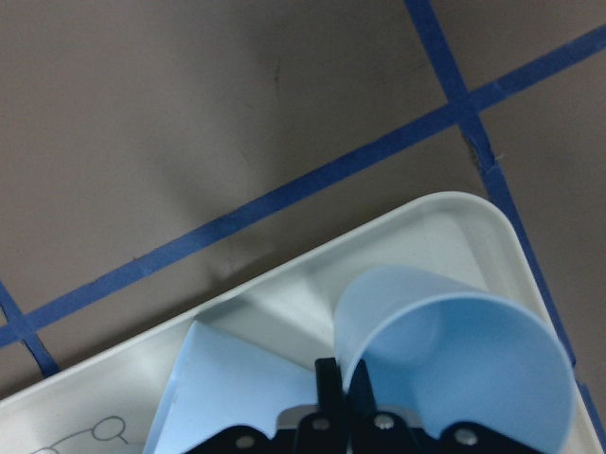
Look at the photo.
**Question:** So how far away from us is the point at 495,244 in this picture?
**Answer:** About 21.2 centimeters from the camera.

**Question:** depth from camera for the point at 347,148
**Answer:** Around 20.6 centimeters.

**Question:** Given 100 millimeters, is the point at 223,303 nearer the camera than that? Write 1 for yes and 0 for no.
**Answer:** 0

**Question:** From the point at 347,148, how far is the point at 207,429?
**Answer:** Approximately 13.4 centimeters.

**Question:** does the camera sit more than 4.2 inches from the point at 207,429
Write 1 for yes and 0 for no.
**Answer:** 1

